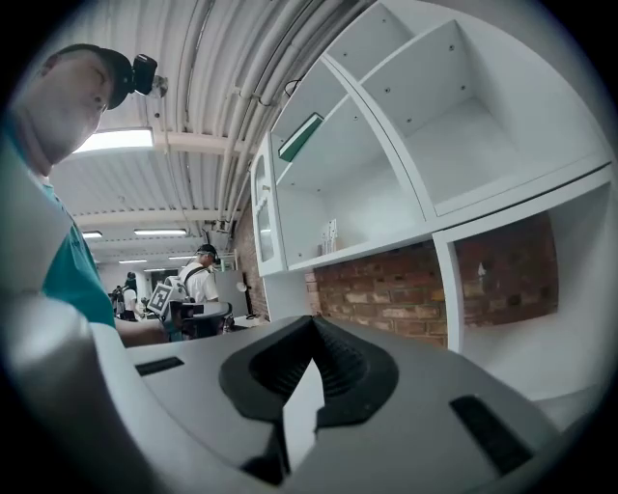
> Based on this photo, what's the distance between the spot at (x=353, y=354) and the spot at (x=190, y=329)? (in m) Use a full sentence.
The real-world distance between the spot at (x=353, y=354) and the spot at (x=190, y=329) is approximately 0.307 metres.
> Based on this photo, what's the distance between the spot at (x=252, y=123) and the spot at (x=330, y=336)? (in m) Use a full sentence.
The real-world distance between the spot at (x=252, y=123) and the spot at (x=330, y=336) is approximately 1.548 metres.
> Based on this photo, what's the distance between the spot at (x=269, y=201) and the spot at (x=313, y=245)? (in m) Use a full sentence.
The real-world distance between the spot at (x=269, y=201) and the spot at (x=313, y=245) is approximately 0.236 metres.
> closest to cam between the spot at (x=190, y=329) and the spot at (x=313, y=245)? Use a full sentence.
Of the spot at (x=190, y=329) and the spot at (x=313, y=245), the shallower in depth is the spot at (x=190, y=329).
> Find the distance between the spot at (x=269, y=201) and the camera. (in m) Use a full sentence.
The spot at (x=269, y=201) lies at roughly 0.528 metres from the camera.
